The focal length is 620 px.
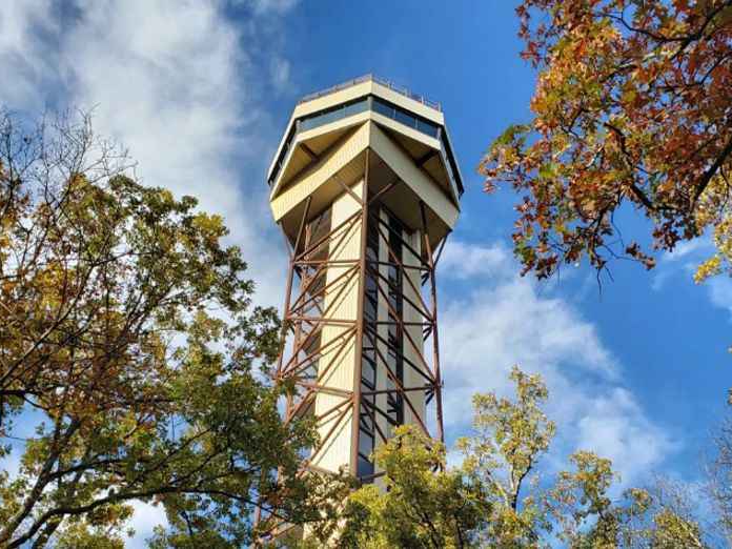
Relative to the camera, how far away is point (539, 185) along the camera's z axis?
4939 millimetres

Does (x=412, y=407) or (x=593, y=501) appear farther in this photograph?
(x=412, y=407)

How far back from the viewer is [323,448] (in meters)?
21.3

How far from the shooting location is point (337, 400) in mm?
22087

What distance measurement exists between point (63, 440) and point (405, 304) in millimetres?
20275

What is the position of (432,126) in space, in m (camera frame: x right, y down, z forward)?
(3.01, -6.67, 28.27)

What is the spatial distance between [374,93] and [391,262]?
7479 millimetres

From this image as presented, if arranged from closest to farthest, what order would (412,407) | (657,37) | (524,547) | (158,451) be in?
(657,37), (158,451), (524,547), (412,407)

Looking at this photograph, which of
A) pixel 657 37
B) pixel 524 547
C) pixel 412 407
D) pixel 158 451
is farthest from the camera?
pixel 412 407

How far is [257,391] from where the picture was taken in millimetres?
9131

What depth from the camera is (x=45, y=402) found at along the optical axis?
8.06 m

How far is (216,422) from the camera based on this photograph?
854 centimetres

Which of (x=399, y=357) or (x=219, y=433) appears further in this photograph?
(x=399, y=357)

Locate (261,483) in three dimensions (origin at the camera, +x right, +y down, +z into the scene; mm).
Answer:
(-1538, 3066, 9117)

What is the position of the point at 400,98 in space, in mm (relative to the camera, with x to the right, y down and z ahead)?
(1527, -7912, 28083)

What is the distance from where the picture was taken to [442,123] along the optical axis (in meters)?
28.6

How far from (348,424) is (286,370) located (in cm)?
418

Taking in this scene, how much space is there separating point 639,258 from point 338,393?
701 inches

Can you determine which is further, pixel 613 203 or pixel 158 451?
pixel 158 451

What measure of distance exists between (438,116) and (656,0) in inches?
986

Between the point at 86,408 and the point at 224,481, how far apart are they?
220 centimetres

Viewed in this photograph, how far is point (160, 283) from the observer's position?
27.5 feet

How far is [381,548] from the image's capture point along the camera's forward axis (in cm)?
1062
